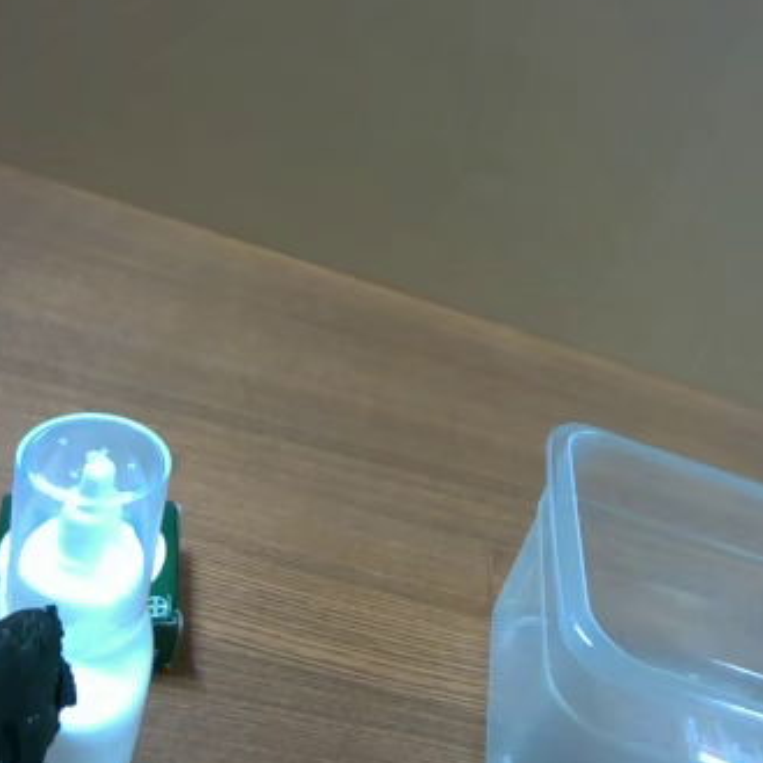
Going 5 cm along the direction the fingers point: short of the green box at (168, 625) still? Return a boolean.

True

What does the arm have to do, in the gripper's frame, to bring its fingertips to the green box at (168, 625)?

9.0 cm left; 11.8 cm down; 12.6 cm forward.

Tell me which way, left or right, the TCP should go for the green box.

Left.

